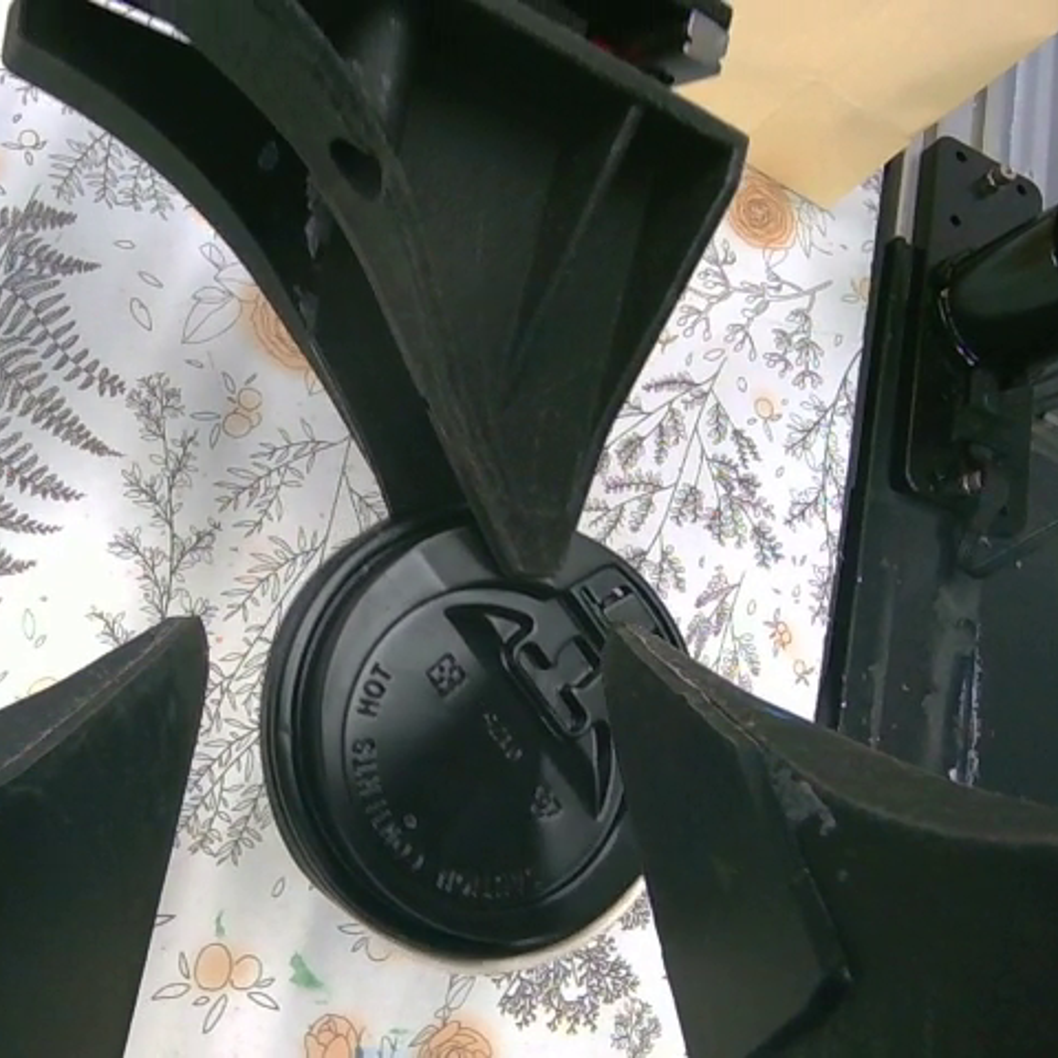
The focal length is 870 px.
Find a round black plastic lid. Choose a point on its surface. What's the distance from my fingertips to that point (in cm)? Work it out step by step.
Where the fingertips would meet: at (404, 641), depth ≈ 14.9 cm
Round black plastic lid: at (441, 761), depth ≈ 15.6 cm
Ahead = object depth - fingertip depth = 15.6 - 14.9 = 0.7 cm
Right of the fingertips ≈ 0.7 cm
Down from the fingertips ≈ 2.3 cm
Total distance = sqrt(ahead^2 + right^2 + down^2) = sqrt(0.7^2 + 0.7^2 + 2.3^2) = 2.5 cm
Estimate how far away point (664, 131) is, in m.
0.13
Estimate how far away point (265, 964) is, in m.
0.26
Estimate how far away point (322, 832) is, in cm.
15.3
